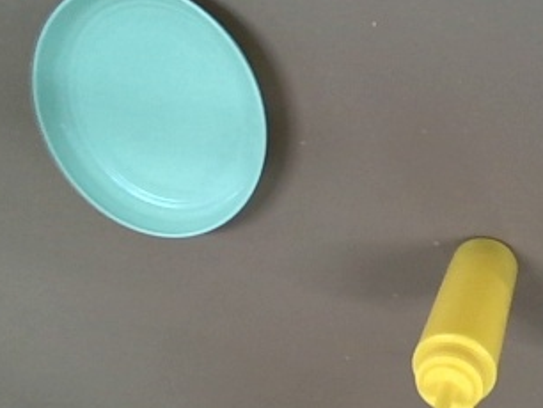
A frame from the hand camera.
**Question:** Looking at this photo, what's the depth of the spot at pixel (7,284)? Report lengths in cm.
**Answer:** 70.7 centimeters.

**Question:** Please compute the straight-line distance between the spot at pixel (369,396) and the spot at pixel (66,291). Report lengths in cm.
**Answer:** 30.7 centimeters.

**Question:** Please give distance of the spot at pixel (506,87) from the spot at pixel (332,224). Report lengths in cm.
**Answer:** 16.7 centimeters.

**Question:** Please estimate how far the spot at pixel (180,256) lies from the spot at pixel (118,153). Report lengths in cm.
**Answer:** 10.2 centimeters.

